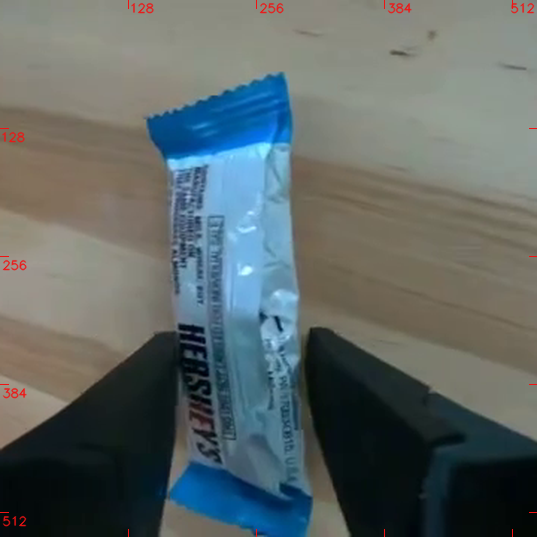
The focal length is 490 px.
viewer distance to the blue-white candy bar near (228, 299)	0.093 m.
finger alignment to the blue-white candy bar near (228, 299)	0.006 m to the left and 0.017 m up.
